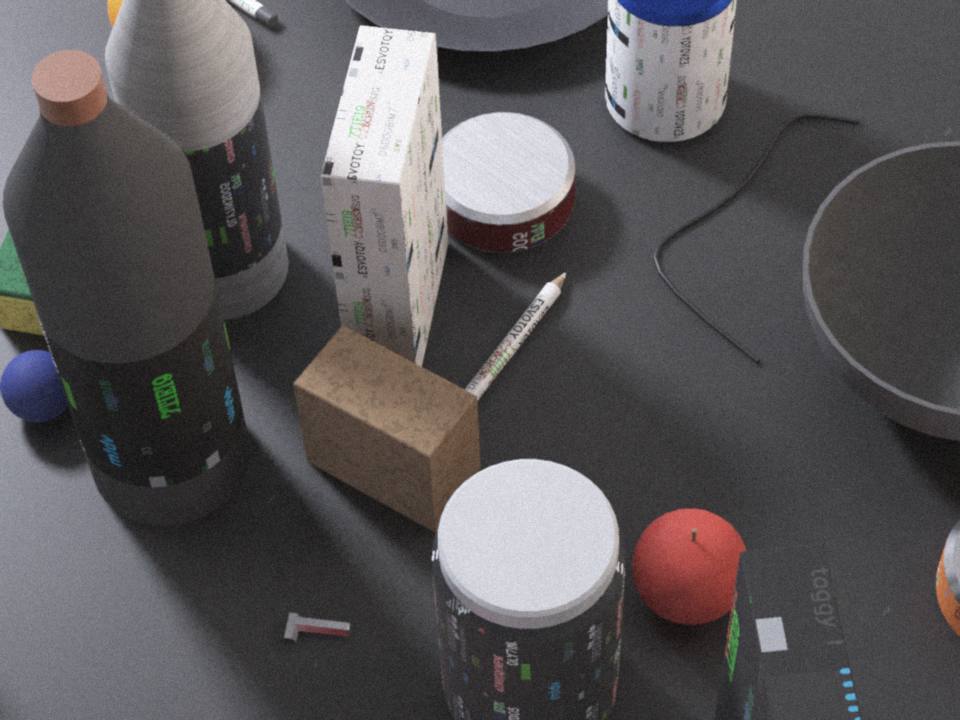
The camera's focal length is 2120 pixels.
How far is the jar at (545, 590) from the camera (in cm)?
96.5
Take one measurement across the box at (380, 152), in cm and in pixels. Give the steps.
Actual size: about 17.9 cm
Edges: (373, 27), (393, 351)
Size in pixels = sqrt((393 - 373)^2 + (351 - 27)^2) = 325 px
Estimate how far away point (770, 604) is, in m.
0.909
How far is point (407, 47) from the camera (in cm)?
109.9
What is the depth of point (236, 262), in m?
1.184
